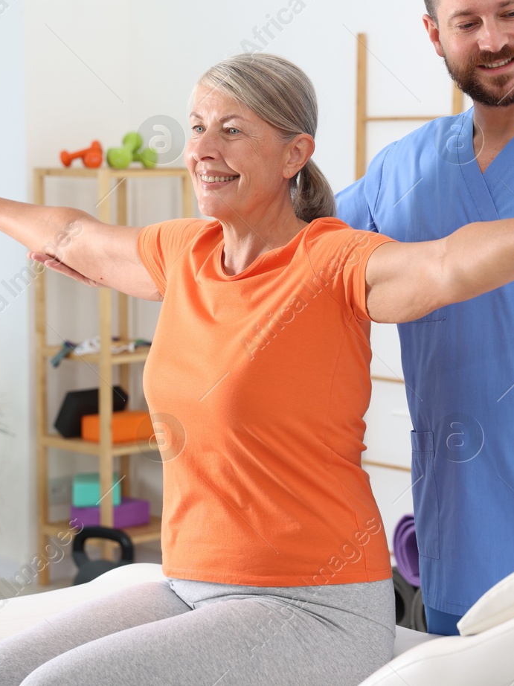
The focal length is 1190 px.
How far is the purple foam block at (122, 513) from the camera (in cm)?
396.9
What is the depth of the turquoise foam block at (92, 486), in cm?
394.1
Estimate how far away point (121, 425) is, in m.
3.910
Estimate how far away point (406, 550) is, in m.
2.566
